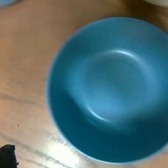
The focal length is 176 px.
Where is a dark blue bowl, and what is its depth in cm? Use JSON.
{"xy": [121, 91], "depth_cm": 26.0}
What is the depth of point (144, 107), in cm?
25.7
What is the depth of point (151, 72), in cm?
25.0
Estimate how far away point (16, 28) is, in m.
0.264
